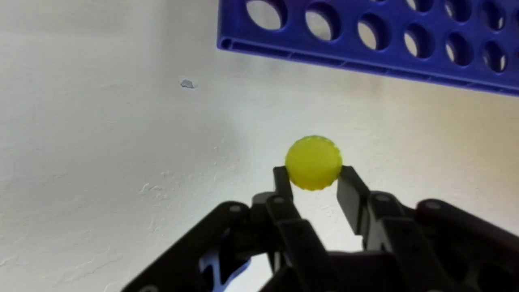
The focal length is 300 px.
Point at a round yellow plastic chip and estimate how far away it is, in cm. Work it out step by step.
Location: (312, 159)
Endpoints: (304, 137), (323, 188)
Size in the image = sqrt((323 - 304)**2 + (188 - 137)**2) = 54 px
Actual size ~ 3.1 cm
Depth = focal length * actual size / size in the image = 300 * 3.1 / 54 = 17.2 cm
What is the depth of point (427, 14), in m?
0.20
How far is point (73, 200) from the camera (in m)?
0.26
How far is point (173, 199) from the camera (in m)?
0.29
